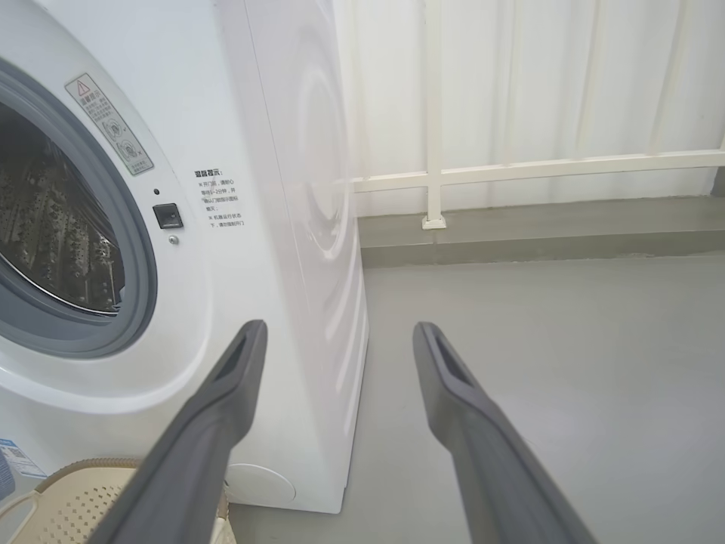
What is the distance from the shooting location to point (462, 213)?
136.9cm

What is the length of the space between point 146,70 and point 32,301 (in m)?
0.420

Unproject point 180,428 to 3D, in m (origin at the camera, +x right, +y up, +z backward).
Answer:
(-0.035, -0.030, -0.066)

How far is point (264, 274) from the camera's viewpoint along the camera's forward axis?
0.317 meters

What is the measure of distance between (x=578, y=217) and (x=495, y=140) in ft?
1.173

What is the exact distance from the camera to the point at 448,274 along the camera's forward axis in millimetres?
1146

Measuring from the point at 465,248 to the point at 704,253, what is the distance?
643 mm

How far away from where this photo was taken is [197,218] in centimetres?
29.8

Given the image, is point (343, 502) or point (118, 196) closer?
point (118, 196)

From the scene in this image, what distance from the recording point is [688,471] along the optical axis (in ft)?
1.772

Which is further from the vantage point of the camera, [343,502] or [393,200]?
[393,200]

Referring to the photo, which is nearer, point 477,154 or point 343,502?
point 343,502

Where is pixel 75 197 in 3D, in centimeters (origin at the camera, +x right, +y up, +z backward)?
(-39.2, 10.3, -47.7)

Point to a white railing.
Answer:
(563, 163)

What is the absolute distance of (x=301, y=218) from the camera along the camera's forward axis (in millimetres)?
386

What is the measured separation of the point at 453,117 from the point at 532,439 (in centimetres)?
93.4

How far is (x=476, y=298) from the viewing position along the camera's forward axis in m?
1.009

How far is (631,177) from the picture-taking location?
1.272 metres
